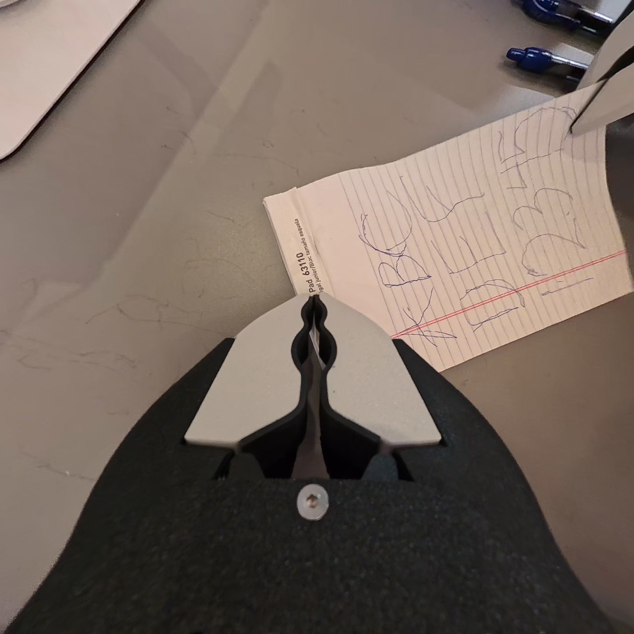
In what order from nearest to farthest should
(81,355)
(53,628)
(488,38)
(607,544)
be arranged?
(53,628), (81,355), (607,544), (488,38)

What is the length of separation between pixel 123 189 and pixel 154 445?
14.7cm

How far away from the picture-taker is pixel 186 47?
162mm

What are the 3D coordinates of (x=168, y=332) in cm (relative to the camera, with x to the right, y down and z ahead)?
(-7.8, 0.8, 13.9)

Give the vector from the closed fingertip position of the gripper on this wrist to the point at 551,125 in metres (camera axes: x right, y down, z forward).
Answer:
(0.154, -0.115, 0.031)

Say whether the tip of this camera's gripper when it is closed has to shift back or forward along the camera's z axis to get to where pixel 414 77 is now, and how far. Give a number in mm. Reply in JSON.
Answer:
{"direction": "forward", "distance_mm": 38}

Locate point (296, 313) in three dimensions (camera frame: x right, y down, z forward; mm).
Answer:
(-8, -1, 108)

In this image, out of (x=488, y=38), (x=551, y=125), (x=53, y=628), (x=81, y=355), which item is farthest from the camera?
(x=488, y=38)

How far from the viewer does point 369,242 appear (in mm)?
159

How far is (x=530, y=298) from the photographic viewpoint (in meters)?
0.168

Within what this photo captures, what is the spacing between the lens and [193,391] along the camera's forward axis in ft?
0.247

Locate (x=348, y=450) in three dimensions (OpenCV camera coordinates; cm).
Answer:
(0.8, 3.6, 7.1)

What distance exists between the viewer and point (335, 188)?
161 mm

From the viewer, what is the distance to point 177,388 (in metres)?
0.076

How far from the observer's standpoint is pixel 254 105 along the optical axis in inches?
6.43

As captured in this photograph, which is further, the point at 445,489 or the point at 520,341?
the point at 520,341

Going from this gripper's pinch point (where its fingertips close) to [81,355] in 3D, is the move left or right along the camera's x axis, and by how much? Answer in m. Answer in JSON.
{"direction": "left", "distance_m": 0.116}

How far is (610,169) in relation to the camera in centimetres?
19.2

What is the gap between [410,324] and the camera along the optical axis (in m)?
0.155

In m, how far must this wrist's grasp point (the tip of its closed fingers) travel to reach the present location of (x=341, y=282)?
0.021

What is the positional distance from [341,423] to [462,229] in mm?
156

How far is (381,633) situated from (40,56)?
0.882 ft

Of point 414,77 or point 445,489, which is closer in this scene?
point 445,489

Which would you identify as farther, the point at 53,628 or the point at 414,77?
the point at 414,77

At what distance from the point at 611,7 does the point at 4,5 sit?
16.65 inches

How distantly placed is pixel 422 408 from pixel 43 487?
171mm

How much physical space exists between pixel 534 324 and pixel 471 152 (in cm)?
12.0
